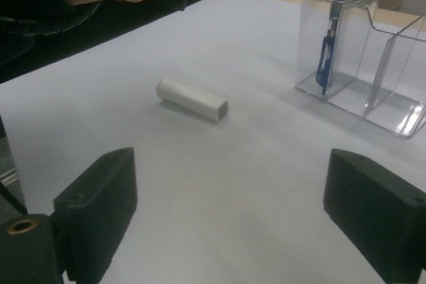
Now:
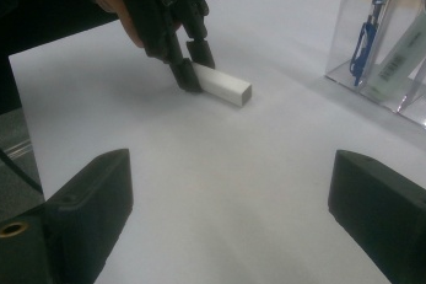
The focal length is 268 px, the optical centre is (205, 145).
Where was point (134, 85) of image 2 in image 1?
[115, 107]
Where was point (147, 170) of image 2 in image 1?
hidden
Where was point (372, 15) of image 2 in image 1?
[331, 29]
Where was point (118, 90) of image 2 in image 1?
[100, 113]
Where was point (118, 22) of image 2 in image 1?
[97, 48]
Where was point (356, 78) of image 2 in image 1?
[323, 87]
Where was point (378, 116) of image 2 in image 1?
[346, 121]
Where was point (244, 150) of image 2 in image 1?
[222, 163]
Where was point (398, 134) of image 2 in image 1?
[365, 138]
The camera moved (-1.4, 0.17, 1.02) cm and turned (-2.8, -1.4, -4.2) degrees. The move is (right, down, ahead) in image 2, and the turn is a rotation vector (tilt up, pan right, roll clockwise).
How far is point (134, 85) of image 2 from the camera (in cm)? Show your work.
Same point in image 1: (115, 107)
Lens distortion: small
With the camera's turn undone = (115, 107) rotated by (2.8, 1.4, 4.2) degrees = (125, 88)
Shift in x = 125 - 134 = -9 px, too small to triangulate
Depth by eye ≈ 32.2 cm
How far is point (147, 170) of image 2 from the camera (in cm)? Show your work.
Same point in image 1: hidden, so can't triangulate
Depth by eye ≈ 23.4 cm
